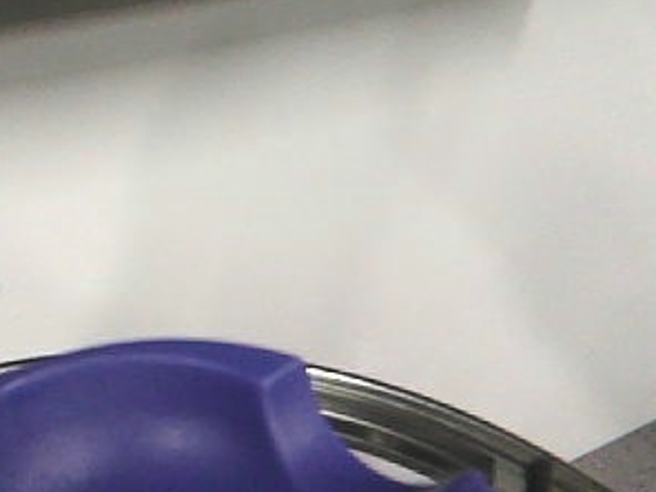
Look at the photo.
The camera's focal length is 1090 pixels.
In this picture, how far from the camera is point column 528, row 231, in millimetres? Leave out the unit.

519

Estimate the distance that separates point column 178, row 36 and point column 80, row 54. I need it in millimetres. Leave out the unit.

37

Distance of point column 80, row 54 from the lens, in millimetres? Leave out the unit.

352

Do you think point column 49, row 466 or point column 568, row 342 is closer to the camera?

point column 49, row 466

What depth does the camera see point column 178, row 36 at, in millimetres? Leave out the unit.

373

Please verify whether the lens is less than 160 mm from point column 125, row 400. Answer yes or no.

yes

Tell me how far into the scene point column 566, row 109 sits, measured from the camera. I need it in millimetres. Leave out the unit.

506

Measure how far point column 566, row 109 and point column 568, row 342 are from each other. I need it in millimetres. Leave out the unit.

125

